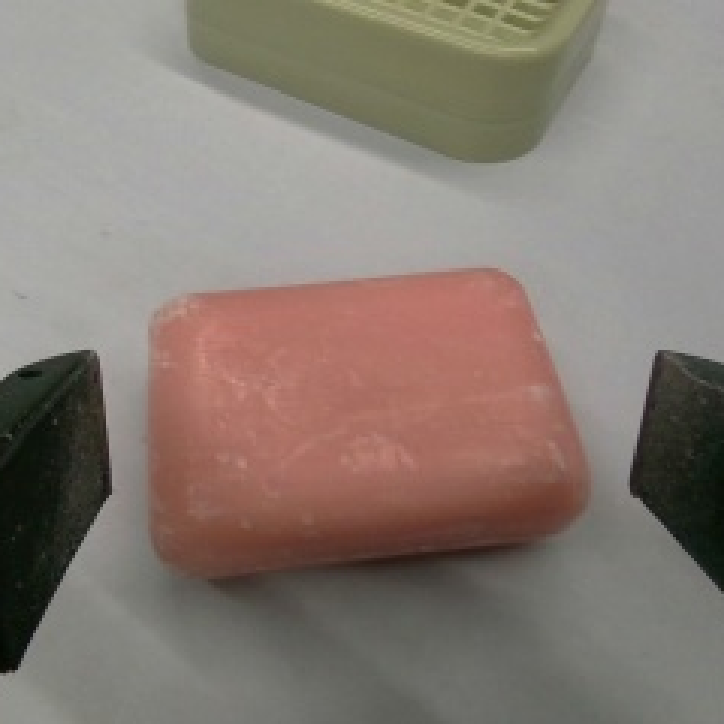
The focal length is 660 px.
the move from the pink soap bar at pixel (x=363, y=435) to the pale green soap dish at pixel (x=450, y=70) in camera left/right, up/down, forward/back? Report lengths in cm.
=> 2.8 cm right, 8.9 cm up, 6.0 cm forward
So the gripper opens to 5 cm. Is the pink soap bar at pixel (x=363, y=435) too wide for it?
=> yes
